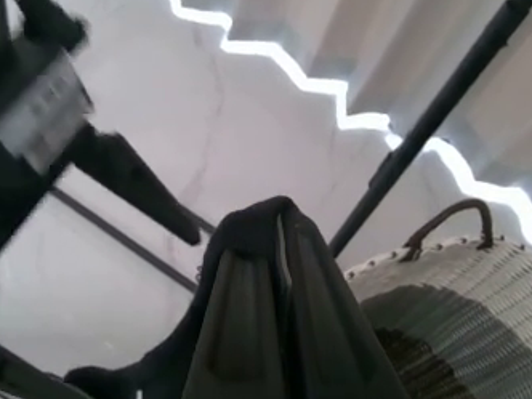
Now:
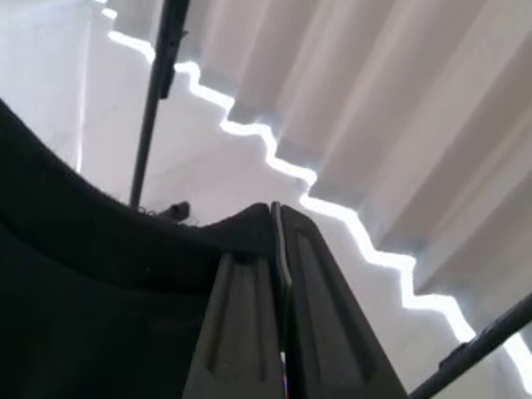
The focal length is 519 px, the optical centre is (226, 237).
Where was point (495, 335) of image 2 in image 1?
[421, 134]
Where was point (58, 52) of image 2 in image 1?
out of view
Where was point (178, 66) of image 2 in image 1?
out of view
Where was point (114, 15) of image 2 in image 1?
out of view
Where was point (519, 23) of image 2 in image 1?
out of view
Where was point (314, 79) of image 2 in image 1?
out of view
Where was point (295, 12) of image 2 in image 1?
out of view
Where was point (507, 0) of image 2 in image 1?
out of view
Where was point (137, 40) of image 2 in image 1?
out of view
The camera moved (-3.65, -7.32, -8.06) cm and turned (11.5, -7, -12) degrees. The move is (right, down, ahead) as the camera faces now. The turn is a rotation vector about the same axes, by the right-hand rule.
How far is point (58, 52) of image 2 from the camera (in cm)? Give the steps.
Same point in image 1: out of view, so can't triangulate
Depth ≈ 169.9 cm
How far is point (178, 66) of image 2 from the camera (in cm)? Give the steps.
Same point in image 1: out of view, so can't triangulate
Depth ≈ 181.4 cm
